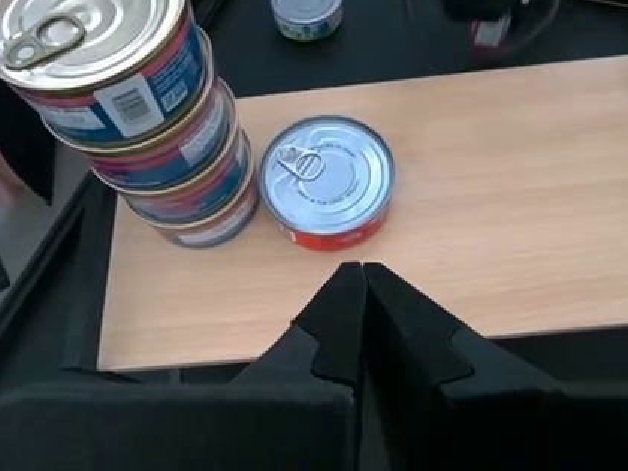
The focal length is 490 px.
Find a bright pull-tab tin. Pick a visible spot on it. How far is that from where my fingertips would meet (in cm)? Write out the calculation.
Where the fingertips would meet: pixel (358, 291), depth ≈ 11.0 cm
Bright pull-tab tin: pixel (29, 51), depth ≈ 18.8 cm
Forward = object depth − fingertip depth = 18.8 − 11.0 = 7.8 cm
Right of the fingertips ≈ -12.2 cm
Down from the fingertips ≈ -8.0 cm
Straight-line distance = √(forward² + right² + down²) = √(7.8² + (-12.2)² + (-8.0)²) = 16.5 cm
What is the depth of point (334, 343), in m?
0.069
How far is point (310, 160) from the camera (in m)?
0.284
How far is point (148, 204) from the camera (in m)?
0.261
